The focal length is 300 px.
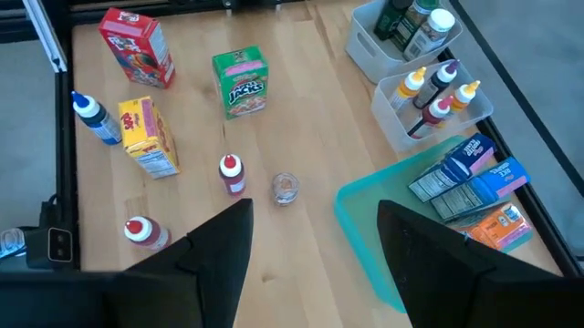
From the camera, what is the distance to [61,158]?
460 mm

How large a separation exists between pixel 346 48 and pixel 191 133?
0.353m

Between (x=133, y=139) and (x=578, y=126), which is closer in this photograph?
(x=133, y=139)

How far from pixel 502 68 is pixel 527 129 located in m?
0.431

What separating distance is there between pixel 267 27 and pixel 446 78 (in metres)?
0.361

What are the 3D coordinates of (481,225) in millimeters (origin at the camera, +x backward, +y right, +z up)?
(-368, 239, -80)

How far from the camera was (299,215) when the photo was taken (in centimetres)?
47.3

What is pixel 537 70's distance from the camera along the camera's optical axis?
1.861 meters

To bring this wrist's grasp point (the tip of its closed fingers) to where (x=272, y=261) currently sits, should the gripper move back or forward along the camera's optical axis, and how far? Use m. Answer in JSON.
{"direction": "forward", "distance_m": 0.332}

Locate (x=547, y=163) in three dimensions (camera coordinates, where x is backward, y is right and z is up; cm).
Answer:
(-159.7, 139.6, -0.8)

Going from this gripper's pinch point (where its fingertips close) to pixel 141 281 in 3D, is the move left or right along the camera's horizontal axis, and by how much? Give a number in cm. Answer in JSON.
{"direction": "left", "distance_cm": 3.1}

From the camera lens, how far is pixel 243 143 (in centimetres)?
50.9

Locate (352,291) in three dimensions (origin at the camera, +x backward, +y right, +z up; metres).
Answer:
(-0.439, 0.093, -0.192)

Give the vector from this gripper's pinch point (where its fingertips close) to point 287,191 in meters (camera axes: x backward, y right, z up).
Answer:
(-0.320, -0.014, -0.024)

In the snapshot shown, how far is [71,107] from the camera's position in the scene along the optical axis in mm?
500

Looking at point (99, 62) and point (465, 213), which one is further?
point (99, 62)

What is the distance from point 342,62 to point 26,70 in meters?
1.652

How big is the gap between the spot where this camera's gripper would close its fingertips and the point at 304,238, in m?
0.365

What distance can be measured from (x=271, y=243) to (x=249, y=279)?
0.195 ft

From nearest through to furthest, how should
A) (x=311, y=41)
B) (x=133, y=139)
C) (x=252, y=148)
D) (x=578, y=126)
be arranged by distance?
1. (x=133, y=139)
2. (x=252, y=148)
3. (x=311, y=41)
4. (x=578, y=126)

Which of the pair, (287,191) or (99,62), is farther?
(99,62)

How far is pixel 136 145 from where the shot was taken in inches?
14.17

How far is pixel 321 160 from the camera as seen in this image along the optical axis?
51.4cm

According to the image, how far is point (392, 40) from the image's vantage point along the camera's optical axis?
2.073ft

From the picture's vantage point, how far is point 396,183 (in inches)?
20.08

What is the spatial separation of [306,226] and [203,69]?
347 millimetres

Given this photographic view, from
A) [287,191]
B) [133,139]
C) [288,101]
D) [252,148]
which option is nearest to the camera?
[133,139]
